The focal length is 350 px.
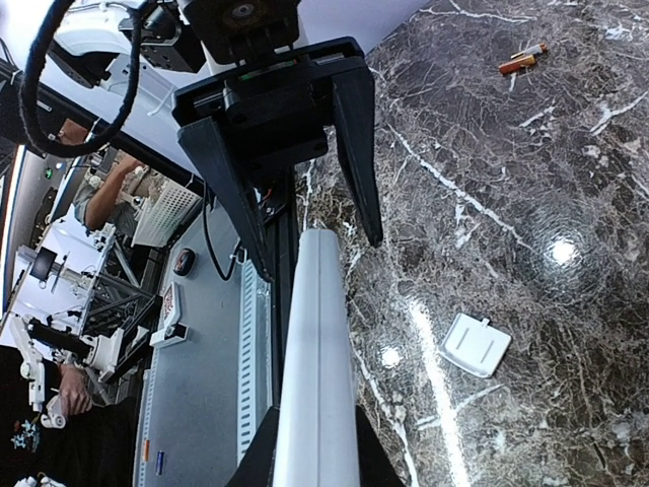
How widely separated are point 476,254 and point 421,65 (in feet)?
1.058

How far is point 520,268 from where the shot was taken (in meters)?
0.224

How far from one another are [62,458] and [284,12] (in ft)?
3.381

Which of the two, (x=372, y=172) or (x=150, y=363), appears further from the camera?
(x=150, y=363)

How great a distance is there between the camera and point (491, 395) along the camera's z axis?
7.83 inches

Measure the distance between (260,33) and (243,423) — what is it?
0.395 meters

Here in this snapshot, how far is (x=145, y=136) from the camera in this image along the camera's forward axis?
731mm

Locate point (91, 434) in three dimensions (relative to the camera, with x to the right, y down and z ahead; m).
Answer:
(-0.599, 0.510, 0.704)

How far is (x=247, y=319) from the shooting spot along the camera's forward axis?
469mm

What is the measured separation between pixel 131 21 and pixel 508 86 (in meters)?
0.365

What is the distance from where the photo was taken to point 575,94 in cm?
23.3

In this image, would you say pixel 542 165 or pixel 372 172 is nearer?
pixel 372 172

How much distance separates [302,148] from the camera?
0.195m

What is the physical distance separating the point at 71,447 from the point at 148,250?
327.8cm

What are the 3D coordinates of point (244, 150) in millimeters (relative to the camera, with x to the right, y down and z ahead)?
(-40, -53, 189)

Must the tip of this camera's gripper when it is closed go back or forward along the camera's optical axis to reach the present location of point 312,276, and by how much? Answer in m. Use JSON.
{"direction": "forward", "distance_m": 0.021}

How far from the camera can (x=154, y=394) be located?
0.612 meters

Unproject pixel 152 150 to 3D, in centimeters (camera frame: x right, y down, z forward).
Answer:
(-39.3, -22.7, 75.9)

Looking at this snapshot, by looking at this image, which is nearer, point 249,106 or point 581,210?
point 249,106

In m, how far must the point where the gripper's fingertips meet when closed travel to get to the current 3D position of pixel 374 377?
0.202

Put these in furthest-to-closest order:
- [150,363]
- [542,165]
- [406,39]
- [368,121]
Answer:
[150,363], [406,39], [542,165], [368,121]

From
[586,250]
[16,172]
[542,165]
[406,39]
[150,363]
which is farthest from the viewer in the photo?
[16,172]

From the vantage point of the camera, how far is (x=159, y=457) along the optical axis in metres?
0.479

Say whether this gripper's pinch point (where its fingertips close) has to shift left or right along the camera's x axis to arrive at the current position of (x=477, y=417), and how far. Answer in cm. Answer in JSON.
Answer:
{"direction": "right", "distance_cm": 10.9}

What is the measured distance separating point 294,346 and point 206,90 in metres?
0.135

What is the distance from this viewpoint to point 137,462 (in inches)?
21.56

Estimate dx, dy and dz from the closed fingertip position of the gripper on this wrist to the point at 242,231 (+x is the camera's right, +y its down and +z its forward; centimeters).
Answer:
(-3.2, -5.7, 5.5)
